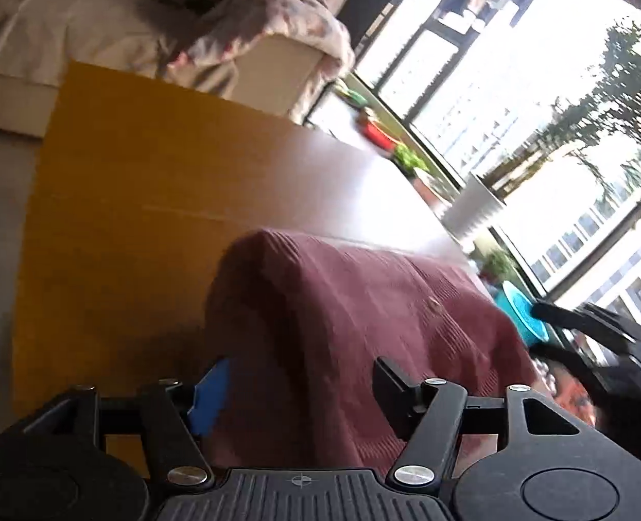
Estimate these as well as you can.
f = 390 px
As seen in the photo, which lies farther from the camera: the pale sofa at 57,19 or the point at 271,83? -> The point at 271,83 is the farther one.
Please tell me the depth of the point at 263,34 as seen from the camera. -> I'd estimate 82.7 centimetres.
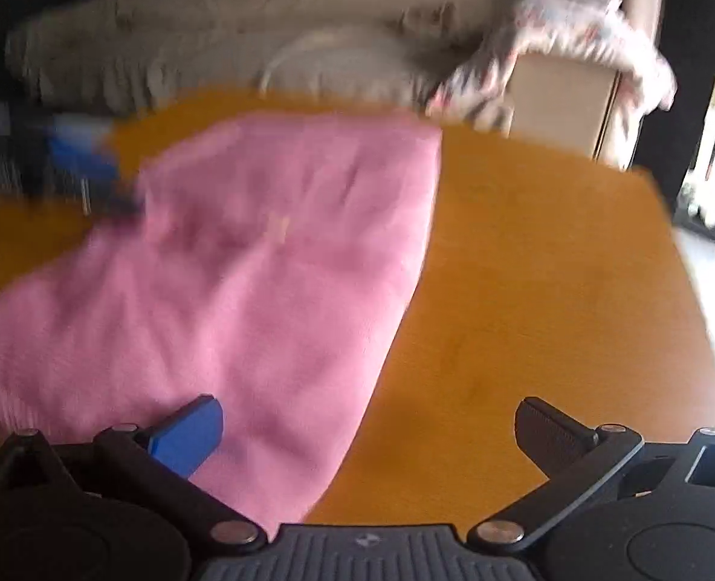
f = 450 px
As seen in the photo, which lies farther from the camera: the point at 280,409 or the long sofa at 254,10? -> The long sofa at 254,10 is the farther one.
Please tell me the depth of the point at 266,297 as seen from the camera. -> I'd estimate 17.5 centimetres.
